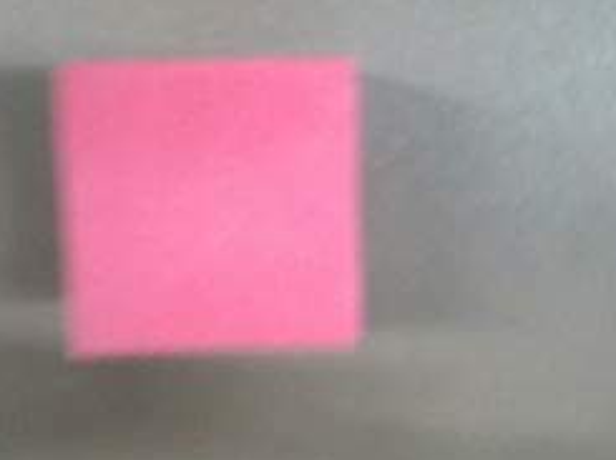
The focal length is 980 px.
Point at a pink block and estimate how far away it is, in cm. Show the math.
Pixel: (209, 177)
Edges: (60, 209), (357, 204)
Size in the image = sqrt((357 - 60)^2 + (209 - 204)^2) = 297 px
True size: about 6.0 cm
Depth = focal length * true size / size in the image = 980 * 6.0 / 297 = 19.8 cm
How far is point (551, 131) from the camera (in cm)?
26.1
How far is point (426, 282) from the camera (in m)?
0.262
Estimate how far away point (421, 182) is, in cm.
25.9
